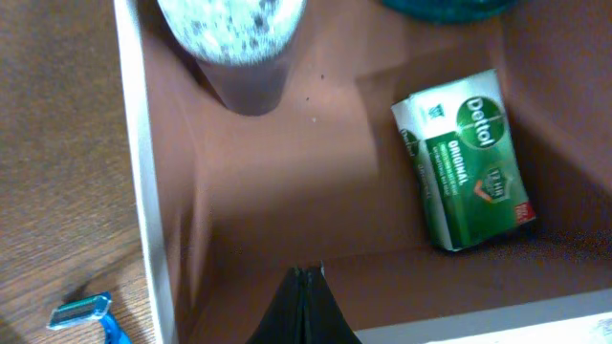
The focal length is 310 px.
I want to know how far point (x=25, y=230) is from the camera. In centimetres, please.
17.3 cm, roughly.
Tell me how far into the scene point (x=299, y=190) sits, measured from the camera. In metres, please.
Roughly 0.186 m from the viewpoint.
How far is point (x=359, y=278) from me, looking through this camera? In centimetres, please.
About 16.0 cm.
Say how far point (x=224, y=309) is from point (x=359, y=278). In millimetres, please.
Around 68 mm.
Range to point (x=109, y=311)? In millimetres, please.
Its depth is about 172 mm.
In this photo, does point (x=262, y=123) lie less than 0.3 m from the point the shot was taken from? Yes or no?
Yes
